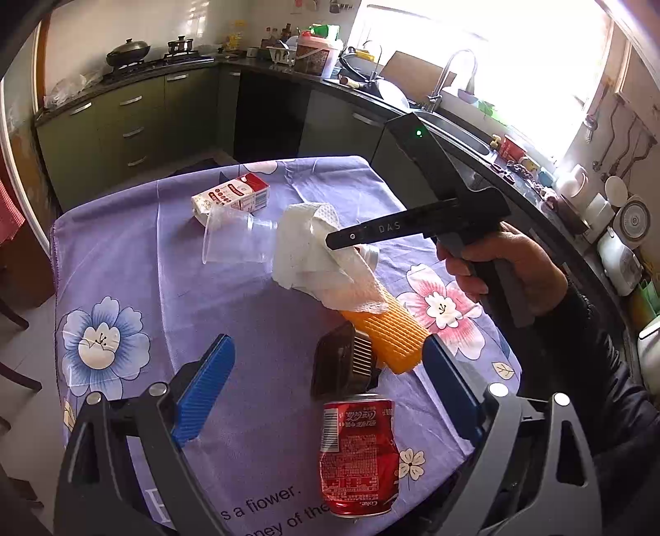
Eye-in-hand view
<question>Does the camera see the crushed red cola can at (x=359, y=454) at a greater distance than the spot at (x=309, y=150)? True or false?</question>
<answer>false</answer>
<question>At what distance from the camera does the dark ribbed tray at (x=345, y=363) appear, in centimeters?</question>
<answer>Somewhere near 20.3 centimeters.</answer>
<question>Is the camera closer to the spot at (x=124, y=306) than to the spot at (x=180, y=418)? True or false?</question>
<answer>false</answer>
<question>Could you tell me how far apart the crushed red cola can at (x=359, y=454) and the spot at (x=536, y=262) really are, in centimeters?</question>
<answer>I'd say 21.6 centimeters.</answer>
